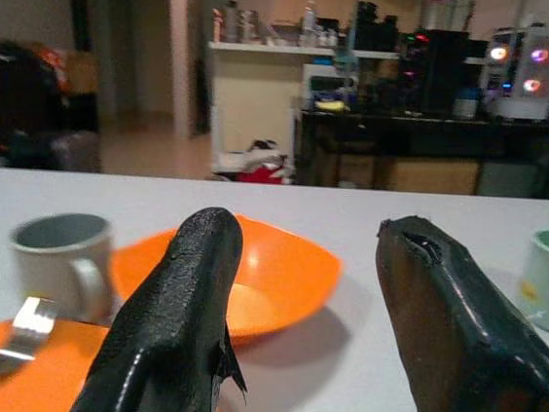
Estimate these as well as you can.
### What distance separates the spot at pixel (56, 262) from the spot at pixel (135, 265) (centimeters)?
Around 6.6 cm.

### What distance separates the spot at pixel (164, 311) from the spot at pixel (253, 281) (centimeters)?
Around 34.9 cm.

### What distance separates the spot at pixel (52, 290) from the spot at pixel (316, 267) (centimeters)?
Around 22.5 cm.

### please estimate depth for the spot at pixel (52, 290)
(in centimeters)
Around 31.6 cm.

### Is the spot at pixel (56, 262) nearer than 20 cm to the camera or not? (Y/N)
N.

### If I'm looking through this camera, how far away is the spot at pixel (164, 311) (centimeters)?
6.1 cm from the camera.

